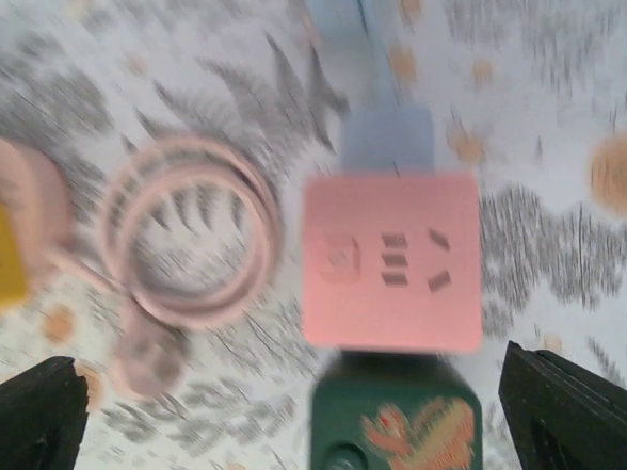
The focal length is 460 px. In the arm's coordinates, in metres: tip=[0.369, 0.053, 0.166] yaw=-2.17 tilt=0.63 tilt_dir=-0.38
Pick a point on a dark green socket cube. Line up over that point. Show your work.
Dark green socket cube: pixel (396, 419)
Where the gripper would land: (333, 349)
Gap right in the picture ≈ 0.020 m
Gap up in the picture ≈ -0.022 m
Picture right, in the arm's axes = (cos(yaw), sin(yaw)) = (cos(-2.17), sin(-2.17)) = (-0.564, -0.826)
Picture up, in the arm's axes = (-sin(yaw), cos(yaw)) = (0.826, -0.564)
Move = gap right × picture right + gap up × picture up = 0.020 × (-0.564, -0.826) + (-0.022) × (0.826, -0.564) = (-0.029, -0.004) m
Target = tip + move = (0.369, 0.053) + (-0.029, -0.004) = (0.340, 0.049) m
Length of the move = √((-0.029)² + (-0.004)²) = 0.029 m
Lined up to begin with (within 0.02 m)? 0.029 ≥ 0.02, so no
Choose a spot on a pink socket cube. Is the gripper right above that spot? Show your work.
Pink socket cube: pixel (392, 291)
Where the gripper would land: (333, 349)
Gap right in the picture ≈ 0.021 m
Gap up in the picture ≈ 0.019 m
Picture right, in the arm's axes = (cos(yaw), sin(yaw)) = (cos(-2.17), sin(-2.17)) = (-0.564, -0.826)
Picture up, in the arm's axes = (-sin(yaw), cos(yaw)) = (0.826, -0.564)
Move = gap right × picture right + gap up × picture up = 0.021 × (-0.564, -0.826) + 0.019 × (0.826, -0.564) = (0.004, -0.028) m
Target = tip + move = (0.369, 0.053) + (0.004, -0.028) = (0.373, 0.025) m
Length of the move = √(0.004² + (-0.028)²) = 0.028 m
Lined up (within 0.02 m)? 0.028 ≥ 0.02, so no
